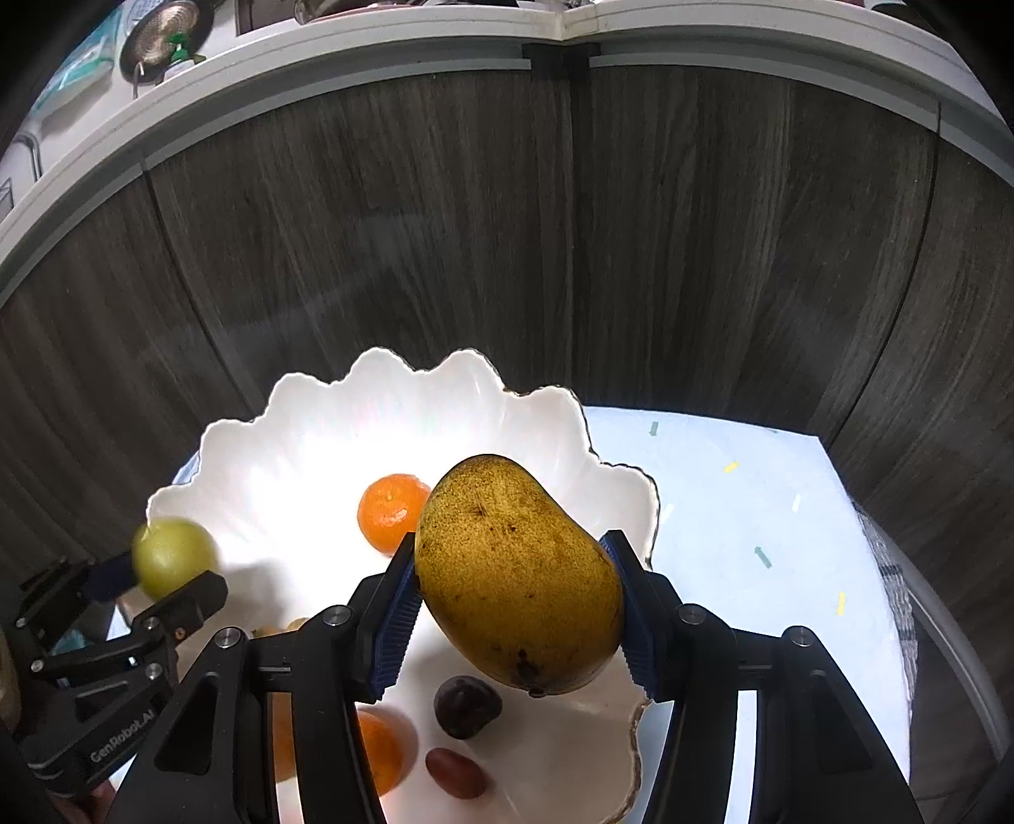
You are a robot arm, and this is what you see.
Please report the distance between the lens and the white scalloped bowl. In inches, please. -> around 8.6 in
